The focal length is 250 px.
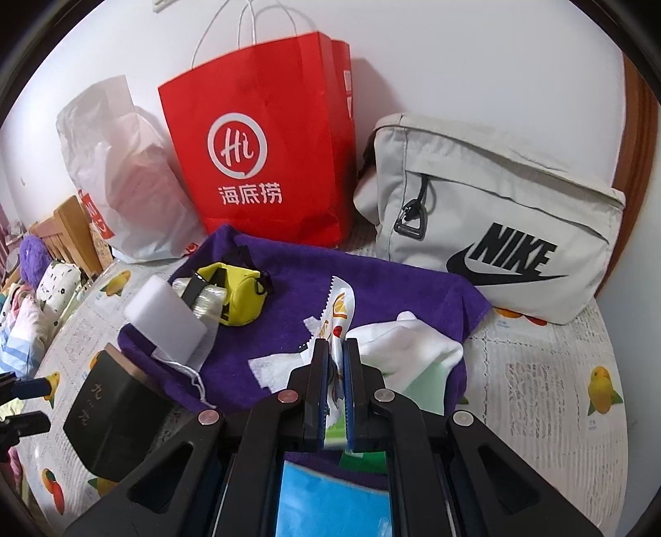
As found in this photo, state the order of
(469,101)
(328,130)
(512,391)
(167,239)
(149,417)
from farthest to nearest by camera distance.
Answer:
(167,239), (469,101), (328,130), (512,391), (149,417)

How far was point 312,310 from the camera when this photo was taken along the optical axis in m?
0.27

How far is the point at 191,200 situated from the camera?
1.189 ft

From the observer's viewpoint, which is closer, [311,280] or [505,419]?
[505,419]

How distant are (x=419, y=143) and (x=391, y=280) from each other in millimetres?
145

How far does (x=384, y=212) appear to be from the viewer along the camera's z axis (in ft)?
0.90

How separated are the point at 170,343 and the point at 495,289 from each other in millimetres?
322

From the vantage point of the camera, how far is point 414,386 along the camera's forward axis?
15.7 cm

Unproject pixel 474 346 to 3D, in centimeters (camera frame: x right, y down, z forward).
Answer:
(13.9, 6.5, 22.3)

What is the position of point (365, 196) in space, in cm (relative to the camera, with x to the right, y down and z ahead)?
(3.5, -9.9, 28.4)

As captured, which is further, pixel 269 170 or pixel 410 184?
pixel 269 170

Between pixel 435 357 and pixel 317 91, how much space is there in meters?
0.25

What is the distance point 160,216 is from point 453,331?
41.5 centimetres

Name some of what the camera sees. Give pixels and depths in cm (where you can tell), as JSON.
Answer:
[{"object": "purple towel", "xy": [372, 285], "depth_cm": 27.6}, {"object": "yellow pouch", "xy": [240, 293], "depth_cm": 24.9}, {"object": "white fruit-print sachet", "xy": [341, 314], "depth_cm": 12.9}, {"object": "dark green box", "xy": [112, 413]}, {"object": "white foam block", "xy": [165, 318], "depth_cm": 18.0}, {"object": "red paper bag", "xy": [260, 145], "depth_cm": 24.4}]

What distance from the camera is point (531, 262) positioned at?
0.20m

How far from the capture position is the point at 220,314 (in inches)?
9.54

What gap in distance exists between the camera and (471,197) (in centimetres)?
20.4

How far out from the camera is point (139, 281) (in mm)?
336
